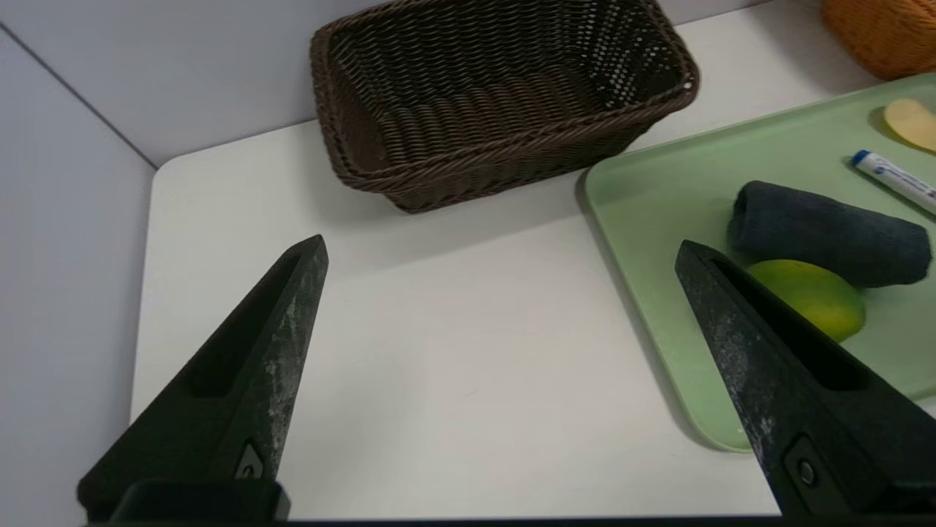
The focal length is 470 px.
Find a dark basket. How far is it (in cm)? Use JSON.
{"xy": [482, 94], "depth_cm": 50.1}
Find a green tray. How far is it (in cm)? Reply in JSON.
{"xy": [661, 191], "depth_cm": 43.3}
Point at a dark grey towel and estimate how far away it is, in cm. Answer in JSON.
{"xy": [791, 224], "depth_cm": 35.5}
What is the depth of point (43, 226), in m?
0.364
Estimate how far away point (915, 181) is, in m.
0.389
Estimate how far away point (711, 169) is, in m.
0.438
